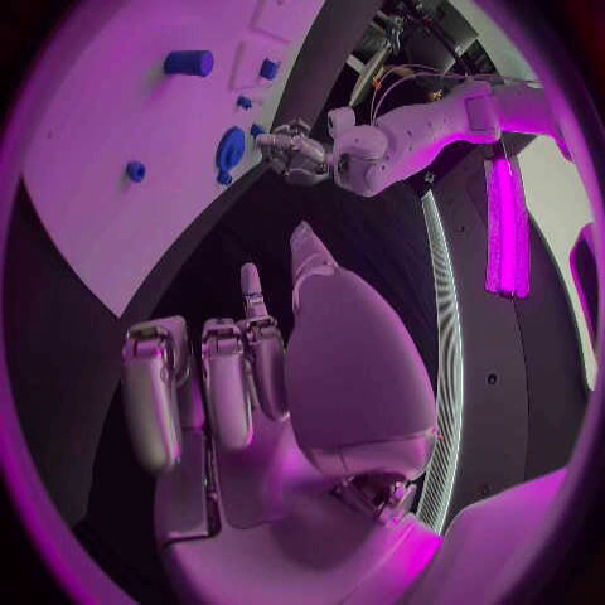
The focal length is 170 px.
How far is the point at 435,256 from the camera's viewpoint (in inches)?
64.74

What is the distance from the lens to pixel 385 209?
1420 millimetres

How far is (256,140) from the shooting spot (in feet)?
0.809

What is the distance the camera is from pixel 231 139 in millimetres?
189

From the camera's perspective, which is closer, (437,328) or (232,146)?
(232,146)

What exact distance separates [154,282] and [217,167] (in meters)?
0.175

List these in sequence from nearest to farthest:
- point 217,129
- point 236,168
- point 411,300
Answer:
1. point 217,129
2. point 236,168
3. point 411,300

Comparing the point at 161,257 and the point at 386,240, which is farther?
the point at 386,240

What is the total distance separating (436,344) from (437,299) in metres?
0.447

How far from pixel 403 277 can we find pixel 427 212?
6.253 ft

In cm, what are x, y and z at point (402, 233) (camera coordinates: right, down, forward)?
(102.1, -53.5, 142.9)

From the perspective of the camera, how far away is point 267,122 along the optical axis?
0.263 metres

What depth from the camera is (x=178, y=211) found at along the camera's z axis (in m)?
0.187

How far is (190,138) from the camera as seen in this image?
0.132m

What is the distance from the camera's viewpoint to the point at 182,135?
118mm

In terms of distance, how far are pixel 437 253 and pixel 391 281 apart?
49.30 inches

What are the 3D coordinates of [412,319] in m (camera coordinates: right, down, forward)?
(0.825, 0.098, 1.061)

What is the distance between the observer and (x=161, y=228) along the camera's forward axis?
0.562 feet

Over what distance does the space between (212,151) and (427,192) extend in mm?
3628

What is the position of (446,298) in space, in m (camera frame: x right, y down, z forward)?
(1.468, -0.034, 1.303)

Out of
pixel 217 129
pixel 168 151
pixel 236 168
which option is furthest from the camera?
pixel 236 168

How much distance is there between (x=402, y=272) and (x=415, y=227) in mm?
956

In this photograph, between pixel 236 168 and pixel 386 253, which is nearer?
pixel 236 168
